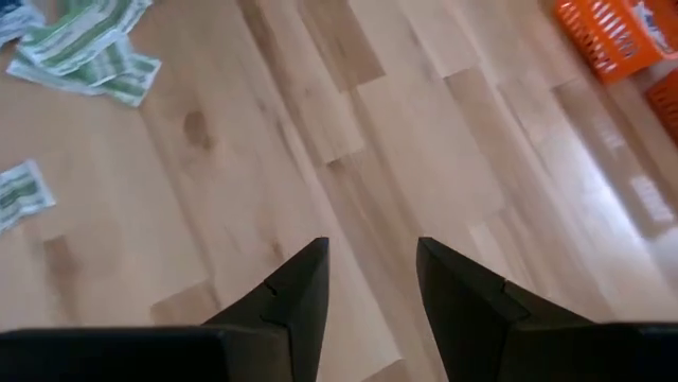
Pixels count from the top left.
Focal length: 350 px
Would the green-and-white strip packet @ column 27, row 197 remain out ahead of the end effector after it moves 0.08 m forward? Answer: Yes.
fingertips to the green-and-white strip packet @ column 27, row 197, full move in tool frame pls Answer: Left 0.211 m, down 0.024 m, forward 0.105 m.
